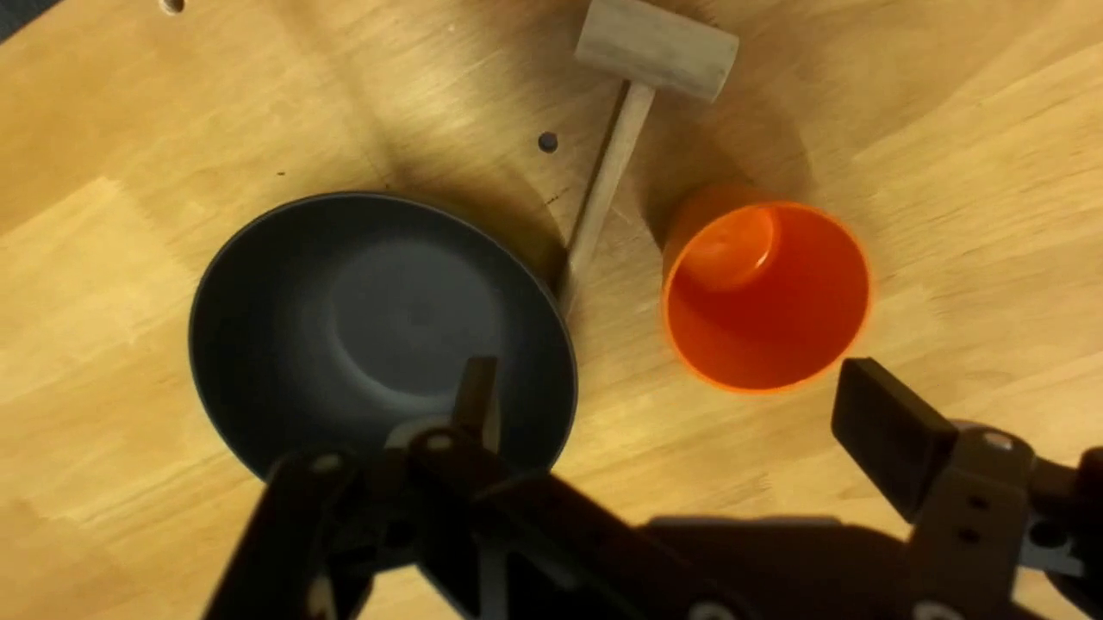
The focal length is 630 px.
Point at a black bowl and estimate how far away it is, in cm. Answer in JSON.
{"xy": [362, 291], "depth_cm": 33.3}
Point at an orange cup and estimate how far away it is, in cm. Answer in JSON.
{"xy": [768, 278], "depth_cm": 30.0}
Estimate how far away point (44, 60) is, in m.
0.295
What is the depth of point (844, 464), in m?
0.365
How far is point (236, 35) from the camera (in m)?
0.285
